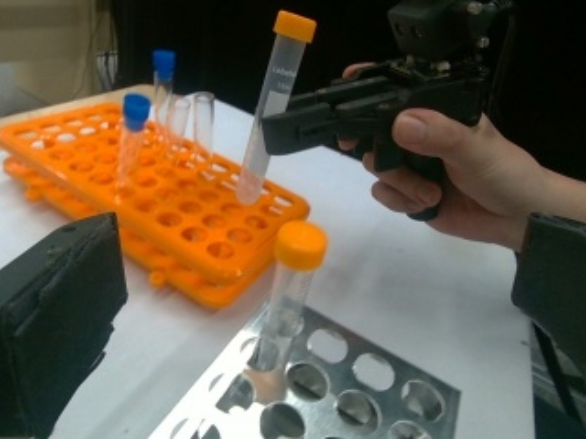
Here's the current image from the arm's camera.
If an object at the centre and the orange rack located at (x=196, y=236) were listed from left to right, would the orange rack located at (x=196, y=236) be listed after or before the centre object? -> Before.
Between the orange rack located at (x=196, y=236) and the image centre, which has the smaller pixel x-coordinate, the centre or the object? -> The object.
